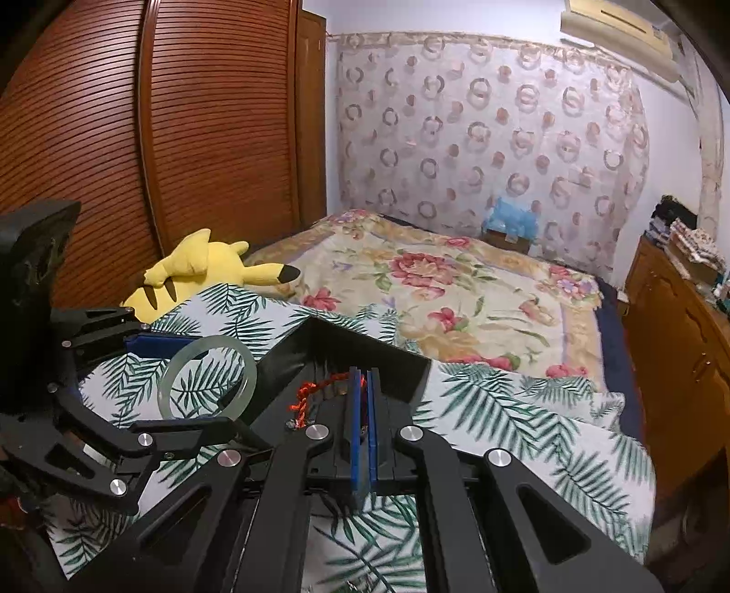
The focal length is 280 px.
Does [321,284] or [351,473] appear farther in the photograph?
[321,284]

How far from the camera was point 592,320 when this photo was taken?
78.9 centimetres

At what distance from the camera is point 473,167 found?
1615mm

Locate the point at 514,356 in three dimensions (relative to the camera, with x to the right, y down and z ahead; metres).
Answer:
(0.404, 0.128, 0.667)

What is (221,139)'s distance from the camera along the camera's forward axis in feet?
2.655

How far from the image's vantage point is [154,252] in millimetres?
773

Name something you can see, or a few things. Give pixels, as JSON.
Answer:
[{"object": "wooden sliding door", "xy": [137, 137]}, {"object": "red braided cord bracelet", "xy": [304, 397]}]

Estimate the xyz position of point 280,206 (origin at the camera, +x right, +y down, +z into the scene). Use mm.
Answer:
(-386, -471, 1215)

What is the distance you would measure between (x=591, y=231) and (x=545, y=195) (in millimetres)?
398

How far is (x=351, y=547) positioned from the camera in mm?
149

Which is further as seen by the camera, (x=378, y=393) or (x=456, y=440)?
(x=456, y=440)

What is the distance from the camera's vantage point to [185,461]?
7.59 inches

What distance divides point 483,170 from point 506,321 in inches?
50.94

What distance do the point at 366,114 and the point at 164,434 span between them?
7.303 ft

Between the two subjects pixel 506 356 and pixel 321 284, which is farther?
pixel 321 284

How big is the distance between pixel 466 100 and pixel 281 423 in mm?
1993

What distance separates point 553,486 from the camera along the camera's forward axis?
167mm

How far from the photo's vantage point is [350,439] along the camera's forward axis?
0.258ft
